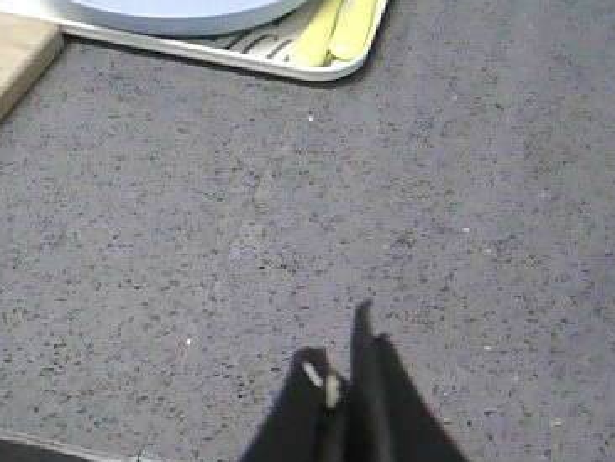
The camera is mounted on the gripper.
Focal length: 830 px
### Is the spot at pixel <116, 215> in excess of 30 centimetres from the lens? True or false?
True.

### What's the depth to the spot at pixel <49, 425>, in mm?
The depth is 348 millimetres.

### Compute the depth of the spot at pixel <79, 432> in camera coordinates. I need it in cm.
The spot at pixel <79, 432> sits about 34.6 centimetres away.

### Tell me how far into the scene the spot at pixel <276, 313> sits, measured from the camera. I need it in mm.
It's roughly 386 millimetres from the lens.

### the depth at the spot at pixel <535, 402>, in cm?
Close to 35.9 centimetres.

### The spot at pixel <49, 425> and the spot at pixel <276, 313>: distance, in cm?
They're about 10.7 centimetres apart.

